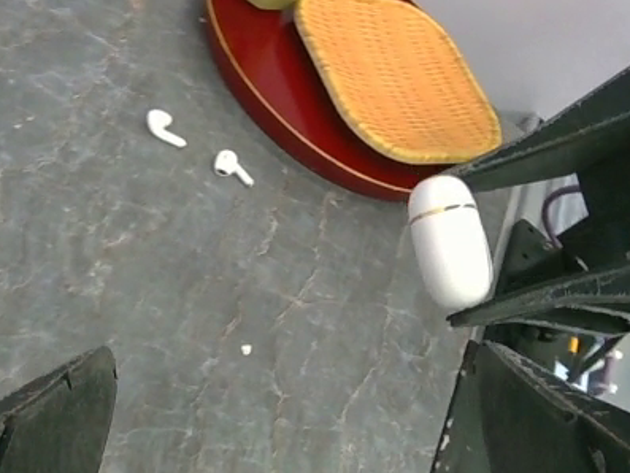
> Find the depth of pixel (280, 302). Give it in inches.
The camera is 16.3 in from pixel (280, 302).
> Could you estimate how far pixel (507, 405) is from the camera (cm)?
Roughly 12.5 cm.
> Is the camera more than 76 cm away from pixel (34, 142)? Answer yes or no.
No
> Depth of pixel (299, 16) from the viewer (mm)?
552 mm, roughly.
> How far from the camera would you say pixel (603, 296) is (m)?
About 0.206 m.
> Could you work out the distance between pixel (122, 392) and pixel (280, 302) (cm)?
Close to 12.5 cm.
